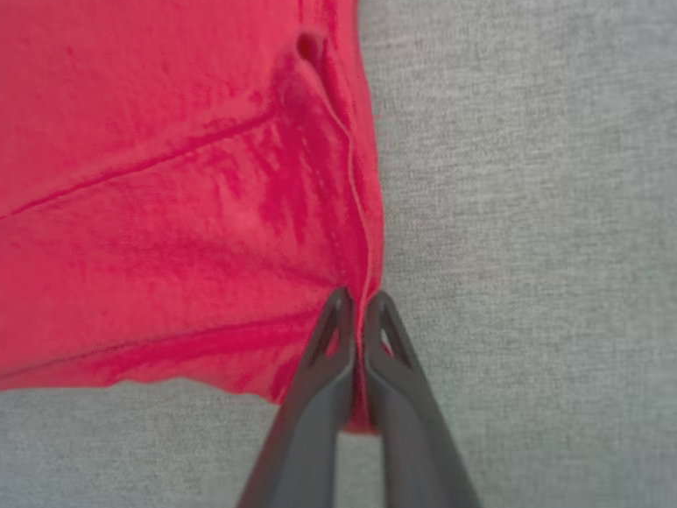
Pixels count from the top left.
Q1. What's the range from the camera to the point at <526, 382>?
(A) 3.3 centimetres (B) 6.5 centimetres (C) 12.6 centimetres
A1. C

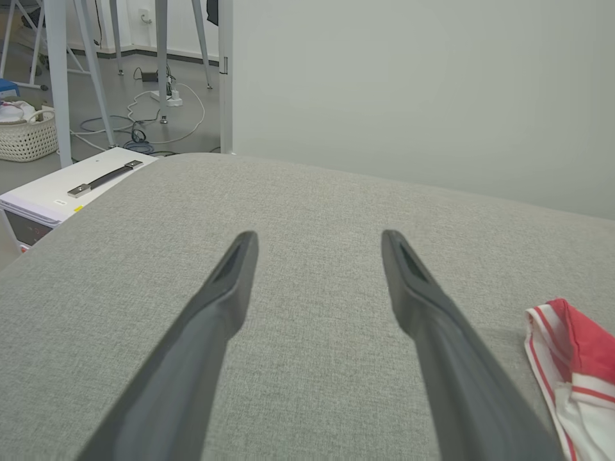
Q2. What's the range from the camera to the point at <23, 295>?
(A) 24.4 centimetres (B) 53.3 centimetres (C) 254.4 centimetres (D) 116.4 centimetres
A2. A

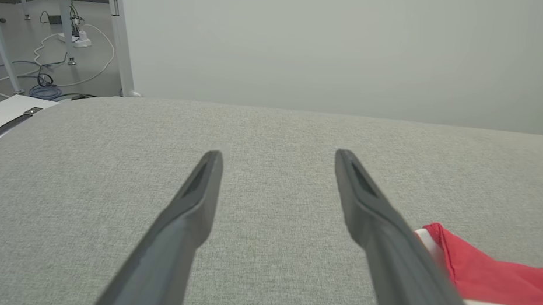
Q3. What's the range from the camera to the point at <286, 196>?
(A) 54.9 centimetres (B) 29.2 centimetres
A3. B

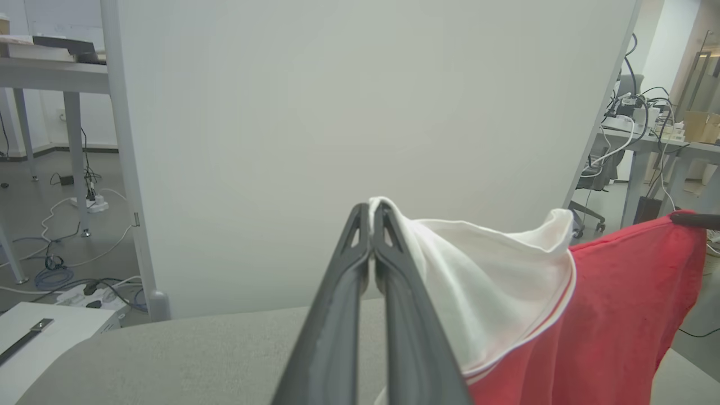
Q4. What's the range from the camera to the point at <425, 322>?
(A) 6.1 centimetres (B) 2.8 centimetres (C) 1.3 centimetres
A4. A

